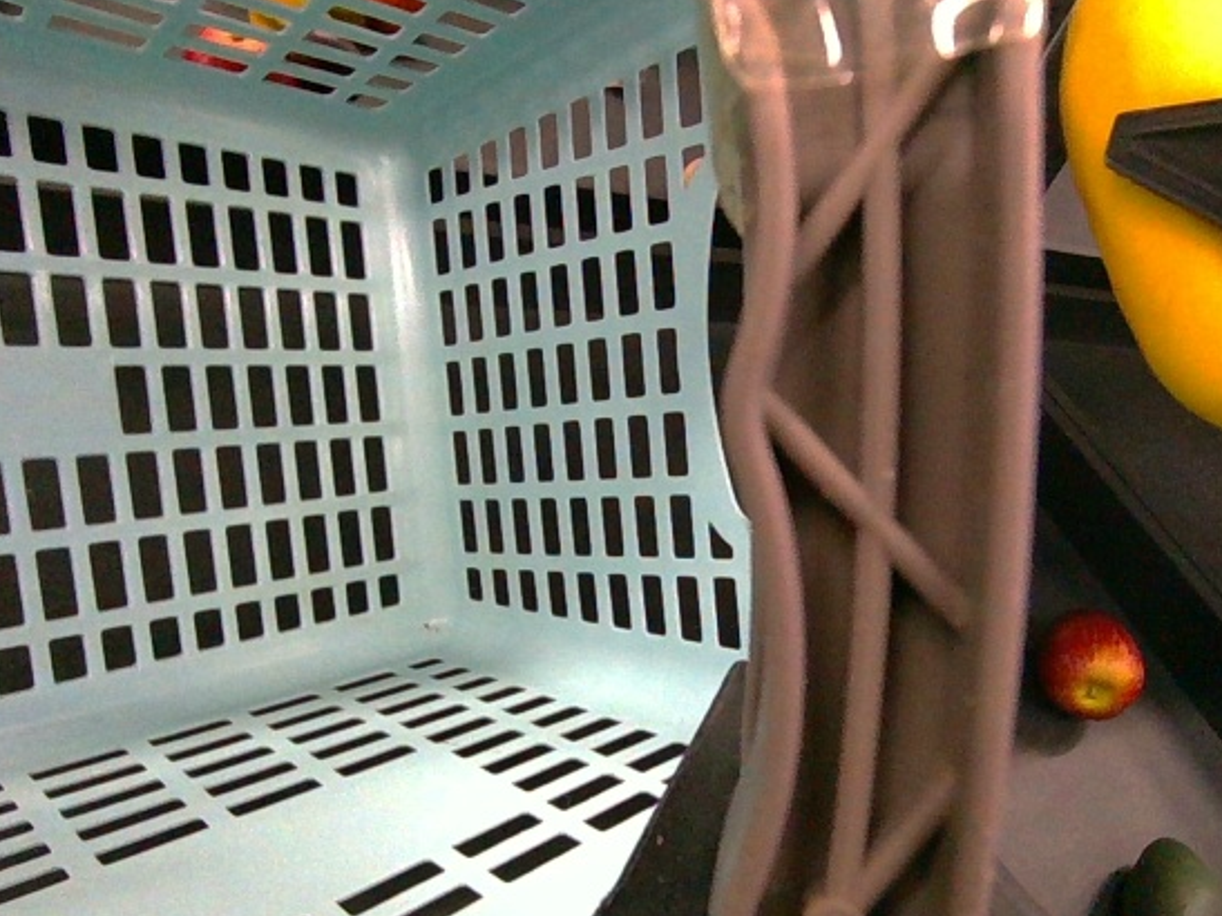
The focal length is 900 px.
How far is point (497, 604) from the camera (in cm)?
33.7
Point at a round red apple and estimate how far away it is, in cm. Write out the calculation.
Position in the image: (1089, 662)
Endpoints: (1052, 627), (1129, 705)
Apparent size = sqrt((1129 - 1052)**2 + (705 - 627)**2) = 110 px
Physical size ~ 8.1 cm
Distance = focal length * physical size / apparent size = 900 * 8.1 / 110 = 66.3 cm
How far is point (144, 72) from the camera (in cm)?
26.2
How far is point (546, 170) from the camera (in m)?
0.29
